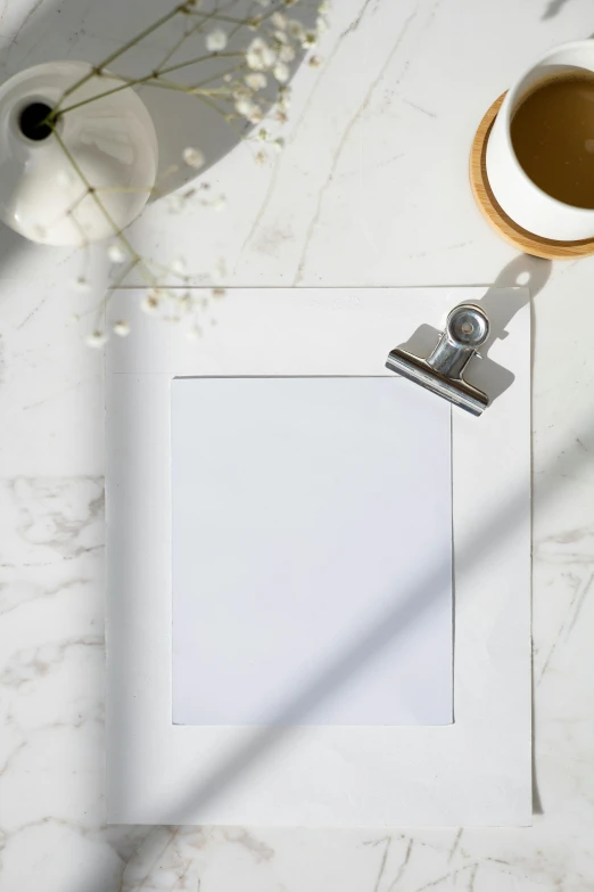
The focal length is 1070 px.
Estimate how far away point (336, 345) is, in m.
0.585
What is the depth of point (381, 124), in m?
0.583
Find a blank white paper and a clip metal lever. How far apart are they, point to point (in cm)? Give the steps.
Blank white paper: at (311, 550), depth ≈ 58.9 cm
Clip metal lever: at (450, 359), depth ≈ 56.7 cm
Offset in the image plane ≈ 12.7 cm
Depth offset = 58.9 − 56.7 = 2.2 cm
Distance = √(offset in the image plane² + depth offset²) = √(12.7² + 2.2²) = 12.9 cm
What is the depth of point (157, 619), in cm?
59.0
